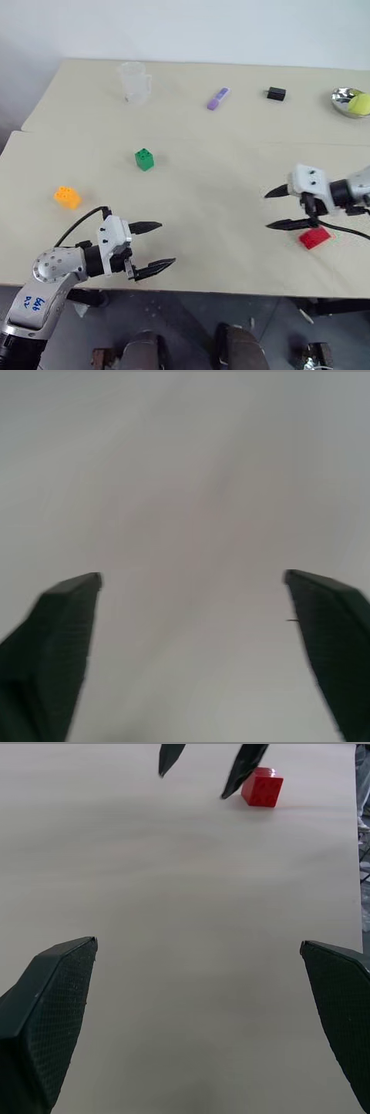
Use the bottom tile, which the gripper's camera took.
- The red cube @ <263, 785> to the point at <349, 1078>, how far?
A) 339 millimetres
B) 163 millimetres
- A
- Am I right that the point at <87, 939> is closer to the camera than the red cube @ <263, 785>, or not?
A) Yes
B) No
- A
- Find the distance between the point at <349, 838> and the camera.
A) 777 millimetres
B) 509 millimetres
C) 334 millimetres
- C
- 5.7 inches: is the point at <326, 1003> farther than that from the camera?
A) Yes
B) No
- B
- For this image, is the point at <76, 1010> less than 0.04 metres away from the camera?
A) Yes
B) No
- B
